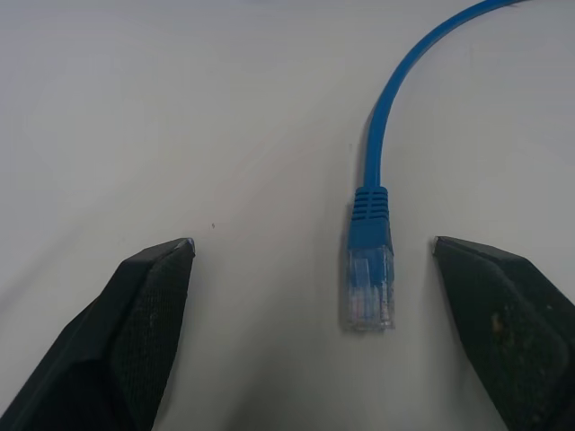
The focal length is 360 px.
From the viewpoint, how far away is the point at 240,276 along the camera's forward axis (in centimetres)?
10.9

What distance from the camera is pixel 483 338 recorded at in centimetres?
7.6

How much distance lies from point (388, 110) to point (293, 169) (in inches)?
1.69

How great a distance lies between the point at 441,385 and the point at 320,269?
45 millimetres

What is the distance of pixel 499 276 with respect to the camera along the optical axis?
0.070 meters

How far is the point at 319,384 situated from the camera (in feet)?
0.306

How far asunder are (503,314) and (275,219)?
0.071m

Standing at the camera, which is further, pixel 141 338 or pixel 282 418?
pixel 282 418

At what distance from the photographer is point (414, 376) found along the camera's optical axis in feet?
0.308

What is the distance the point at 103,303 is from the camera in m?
0.065

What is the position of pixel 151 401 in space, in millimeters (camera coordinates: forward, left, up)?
(70, 27, -37)

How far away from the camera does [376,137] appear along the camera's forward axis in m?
0.125

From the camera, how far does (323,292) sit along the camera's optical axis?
0.348 feet

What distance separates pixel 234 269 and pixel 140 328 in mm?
45

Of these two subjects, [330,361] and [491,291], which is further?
[330,361]

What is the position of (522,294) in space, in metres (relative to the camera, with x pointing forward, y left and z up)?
(0.065, -0.043, -0.014)

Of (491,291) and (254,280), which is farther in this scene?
(254,280)

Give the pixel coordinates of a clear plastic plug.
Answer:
(368, 285)
